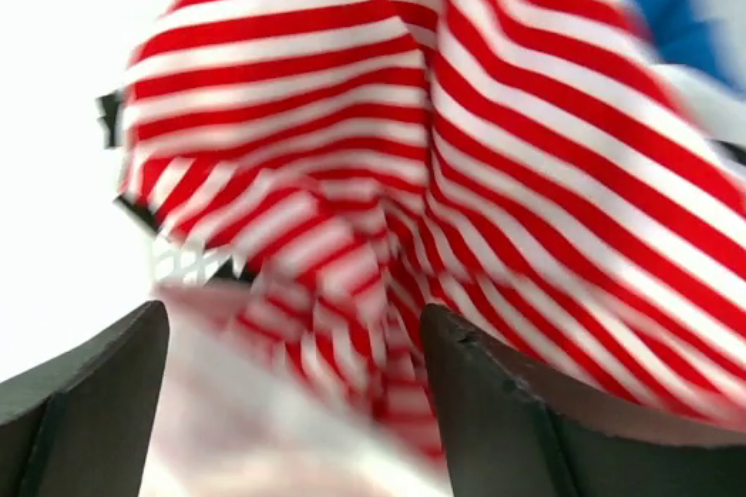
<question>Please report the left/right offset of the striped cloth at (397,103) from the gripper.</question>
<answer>right 0.026 m</answer>
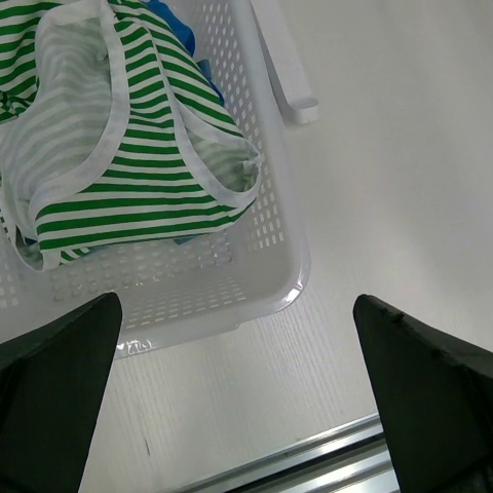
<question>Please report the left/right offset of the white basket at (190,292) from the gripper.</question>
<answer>left 0.046 m</answer>
